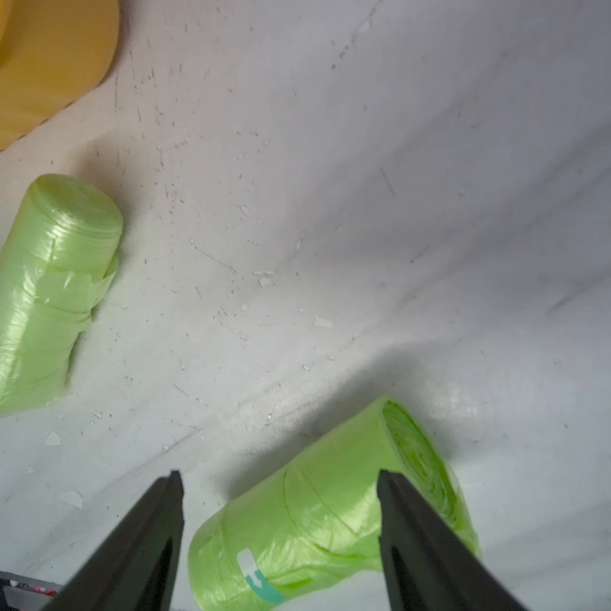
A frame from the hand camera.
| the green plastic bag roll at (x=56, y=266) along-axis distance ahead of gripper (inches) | 4 |
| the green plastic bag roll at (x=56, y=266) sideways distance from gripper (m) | 0.11 left |
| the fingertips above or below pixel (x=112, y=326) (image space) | below |
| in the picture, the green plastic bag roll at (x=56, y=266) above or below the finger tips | above |
